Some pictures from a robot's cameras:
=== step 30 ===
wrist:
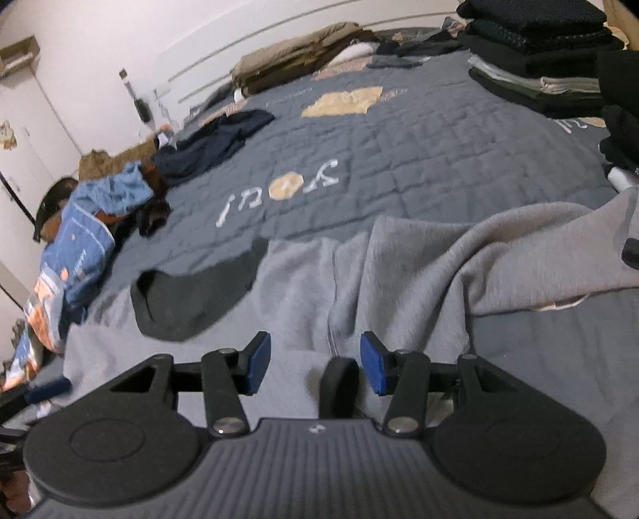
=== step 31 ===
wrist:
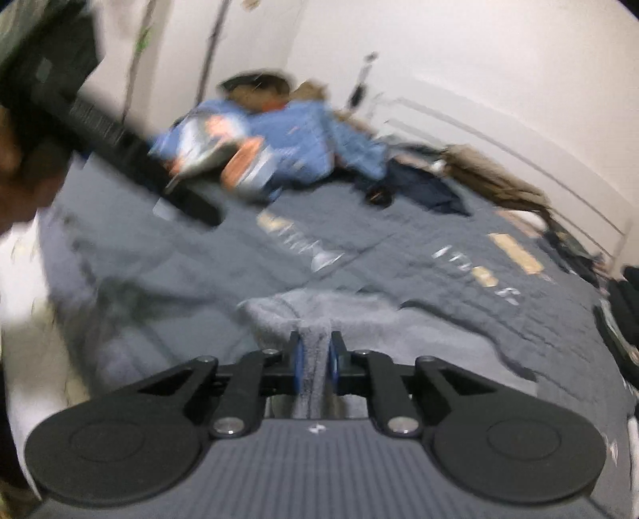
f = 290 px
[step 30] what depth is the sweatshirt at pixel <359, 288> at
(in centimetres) 23.9 cm
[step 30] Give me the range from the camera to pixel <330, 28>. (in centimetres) 105.2 cm
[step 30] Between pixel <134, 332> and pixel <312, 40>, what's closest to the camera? pixel <134, 332>
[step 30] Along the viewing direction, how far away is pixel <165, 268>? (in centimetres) 41.8 cm
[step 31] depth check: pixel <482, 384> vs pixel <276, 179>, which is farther pixel <276, 179>
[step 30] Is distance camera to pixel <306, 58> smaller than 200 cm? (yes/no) yes
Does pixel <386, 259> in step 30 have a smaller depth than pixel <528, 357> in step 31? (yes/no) yes
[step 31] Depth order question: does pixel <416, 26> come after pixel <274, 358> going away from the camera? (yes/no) yes
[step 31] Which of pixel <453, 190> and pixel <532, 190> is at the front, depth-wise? pixel <453, 190>
